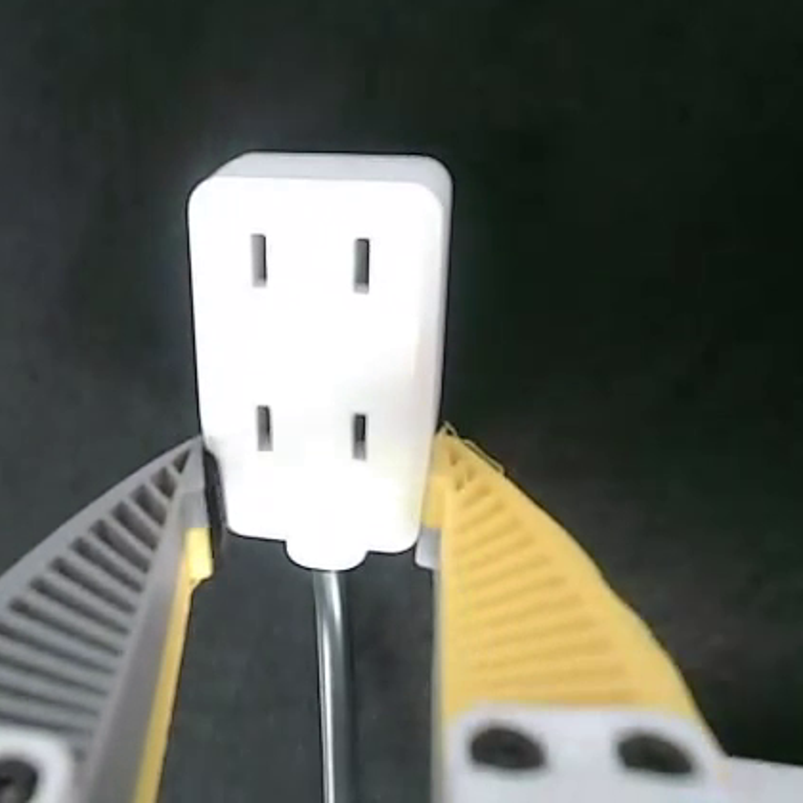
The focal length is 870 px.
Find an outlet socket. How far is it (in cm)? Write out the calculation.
Position in the image: (322, 335)
Edges: (195, 360), (439, 364)
Span in the image = √((439 - 195)² + (364 - 360)²) = 244 px
Actual span ≈ 3.0 cm
Depth = focal length · actual span / span in the image = 870 · 3.0 / 244 = 10.7 cm
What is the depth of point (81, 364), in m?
0.134
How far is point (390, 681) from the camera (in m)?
0.143
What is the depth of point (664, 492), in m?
0.126
